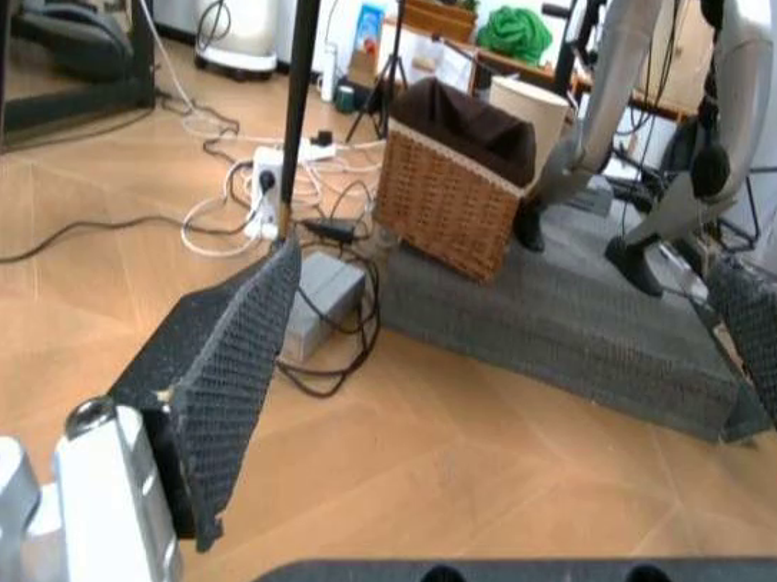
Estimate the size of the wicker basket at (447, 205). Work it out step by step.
Real span ≈ 29.3 cm
Endpoints: (382, 172), (509, 238)
Span in the image = √((509 − 382)² + (238 − 172)²) = 143 px
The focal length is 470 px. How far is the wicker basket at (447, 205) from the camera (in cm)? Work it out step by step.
Distance = focal length × real span / span in the image = 470 × 29.3 / 143 = 96.3 cm
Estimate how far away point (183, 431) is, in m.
0.067
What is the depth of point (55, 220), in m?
1.025
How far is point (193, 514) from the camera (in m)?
0.070
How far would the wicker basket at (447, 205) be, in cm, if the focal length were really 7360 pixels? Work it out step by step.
Distance = focal length × real span / span in the image = 7360 × 29.3 / 143 = 1508.0 cm
